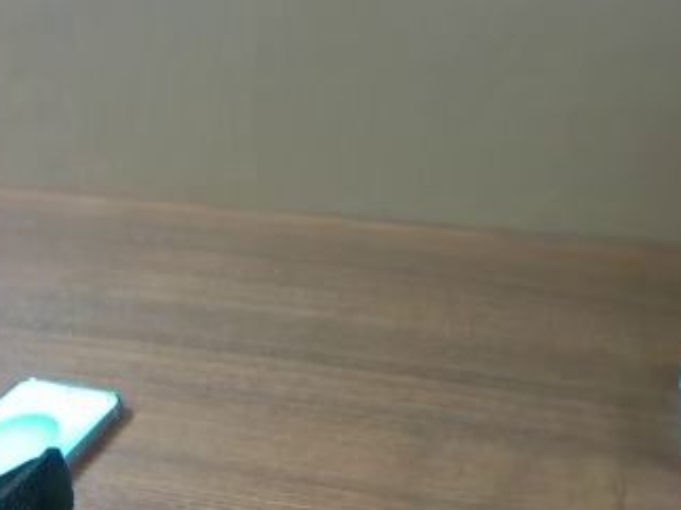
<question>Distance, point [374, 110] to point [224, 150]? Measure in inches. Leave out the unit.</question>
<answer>5.9</answer>
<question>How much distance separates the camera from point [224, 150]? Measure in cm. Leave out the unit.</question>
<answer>65.9</answer>
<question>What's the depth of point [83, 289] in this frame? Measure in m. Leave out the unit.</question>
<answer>0.532</answer>
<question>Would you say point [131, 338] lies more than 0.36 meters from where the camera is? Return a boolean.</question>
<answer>True</answer>
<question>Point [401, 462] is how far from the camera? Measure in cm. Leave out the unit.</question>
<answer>36.2</answer>
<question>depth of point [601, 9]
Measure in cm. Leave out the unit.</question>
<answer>53.3</answer>
